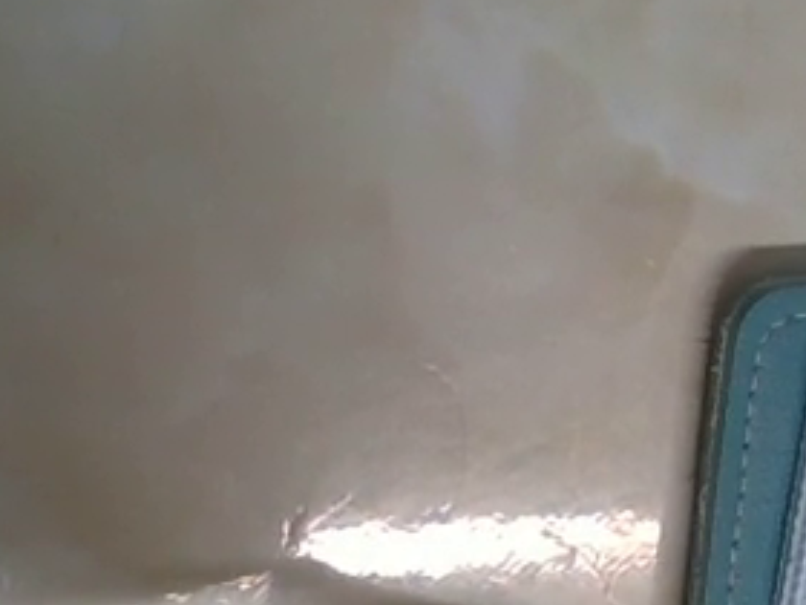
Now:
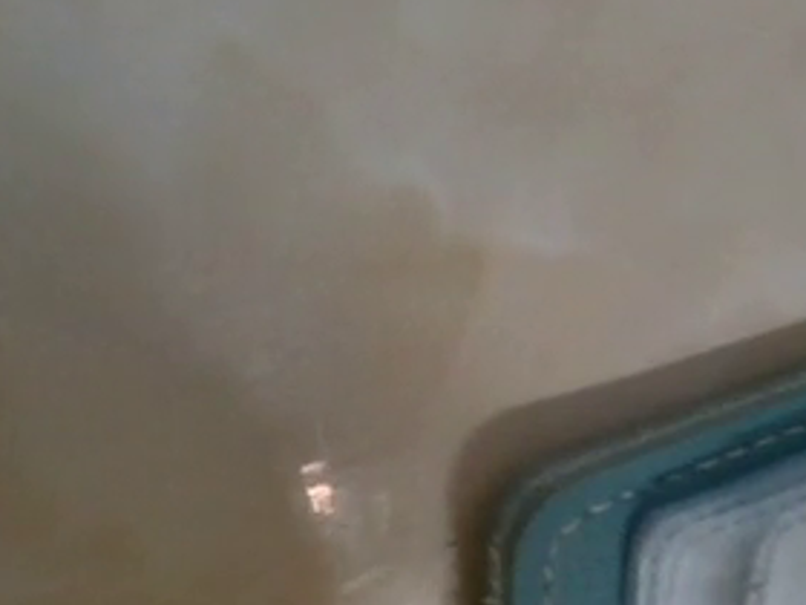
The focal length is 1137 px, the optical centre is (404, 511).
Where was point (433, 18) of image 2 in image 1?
[666, 42]
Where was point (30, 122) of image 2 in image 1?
[431, 92]
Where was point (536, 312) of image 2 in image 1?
[727, 239]
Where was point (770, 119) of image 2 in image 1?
out of view
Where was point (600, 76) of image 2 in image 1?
[776, 82]
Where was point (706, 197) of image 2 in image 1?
out of view
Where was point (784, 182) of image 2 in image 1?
out of view
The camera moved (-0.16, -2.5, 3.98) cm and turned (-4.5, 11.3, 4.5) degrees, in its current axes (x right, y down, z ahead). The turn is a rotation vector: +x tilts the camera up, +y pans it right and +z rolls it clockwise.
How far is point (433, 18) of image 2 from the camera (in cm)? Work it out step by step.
Same point in image 1: (666, 42)
Lens distortion: small
Without the rotation = (666, 42) rotated by (4.5, -11.3, -4.5) degrees = (401, -65)
Shift in y = -65 - 18 = -83 px
Pixels from centre = -65 - 511 = -576 px
Depth = (focal length * move down - pixels from centre * move ahead) / shift = (1137 * (-2.5) - (-576) * 3.98) / (-83) = (-2842.5 - (-2292.48)) / (-83) = -550.02 / (-83) = 6.6 cm
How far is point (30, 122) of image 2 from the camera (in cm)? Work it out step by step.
Same point in image 1: (431, 92)
Lens distortion: small
Without the rotation = (431, 92) rotated by (4.5, -11.3, -4.5) degrees = (163, -13)
Shift in y = -13 - 122 = -135 px
Pixels from centre = -13 - 511 = -524 px
Depth = (focal length * move down - pixels from centre * move ahead) / shift = (1137 * (-2.5) - (-524) * 3.98) / (-135) = (-2842.5 - (-2085.52)) / (-135) = -756.98 / (-135) = 5.6 cm
